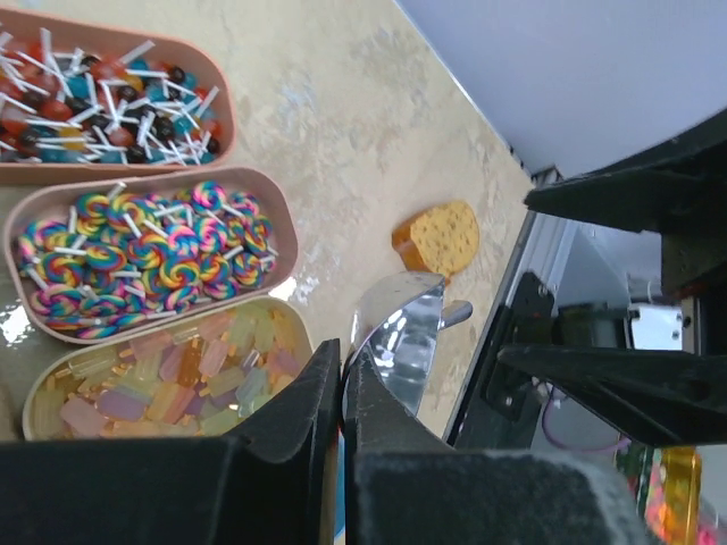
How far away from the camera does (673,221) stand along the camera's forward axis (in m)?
0.22

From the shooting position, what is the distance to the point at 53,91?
0.29 m

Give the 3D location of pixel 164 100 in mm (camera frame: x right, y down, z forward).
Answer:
(-159, -135, 338)

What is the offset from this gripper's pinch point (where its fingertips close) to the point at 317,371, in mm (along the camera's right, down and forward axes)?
(-5, -1, -39)

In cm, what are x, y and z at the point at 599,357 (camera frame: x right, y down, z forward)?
(9.6, 3.4, 18.5)

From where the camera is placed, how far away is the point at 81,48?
0.999 ft

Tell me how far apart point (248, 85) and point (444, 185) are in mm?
258

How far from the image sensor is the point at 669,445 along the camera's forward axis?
0.19 meters

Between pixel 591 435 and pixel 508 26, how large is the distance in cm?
58.7

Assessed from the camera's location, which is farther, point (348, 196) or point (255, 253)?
point (348, 196)

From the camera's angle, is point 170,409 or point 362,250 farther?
point 362,250

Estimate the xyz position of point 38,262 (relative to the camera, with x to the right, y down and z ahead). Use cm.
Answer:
(-20.7, -0.8, 27.2)

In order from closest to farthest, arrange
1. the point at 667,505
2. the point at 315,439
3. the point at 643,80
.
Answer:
the point at 315,439 → the point at 643,80 → the point at 667,505

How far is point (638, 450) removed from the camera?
0.67 meters

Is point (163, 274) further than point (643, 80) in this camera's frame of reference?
No

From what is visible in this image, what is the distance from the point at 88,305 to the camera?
11.27 inches

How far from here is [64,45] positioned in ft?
0.98

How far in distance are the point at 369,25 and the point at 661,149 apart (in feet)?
1.32

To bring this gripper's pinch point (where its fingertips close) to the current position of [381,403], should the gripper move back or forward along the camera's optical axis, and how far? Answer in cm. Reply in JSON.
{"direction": "back", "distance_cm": 5.8}

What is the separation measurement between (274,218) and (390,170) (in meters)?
0.17

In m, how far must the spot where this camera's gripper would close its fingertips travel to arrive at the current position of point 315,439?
0.08

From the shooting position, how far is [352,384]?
10.2 cm

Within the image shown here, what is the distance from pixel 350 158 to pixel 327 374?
38.8cm

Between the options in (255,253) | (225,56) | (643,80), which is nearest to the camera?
(255,253)

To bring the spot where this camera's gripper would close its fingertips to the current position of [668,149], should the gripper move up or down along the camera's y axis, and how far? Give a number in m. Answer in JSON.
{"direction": "up", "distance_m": 0.085}

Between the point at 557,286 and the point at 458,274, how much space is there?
206 mm

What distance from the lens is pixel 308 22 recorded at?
1.505 ft
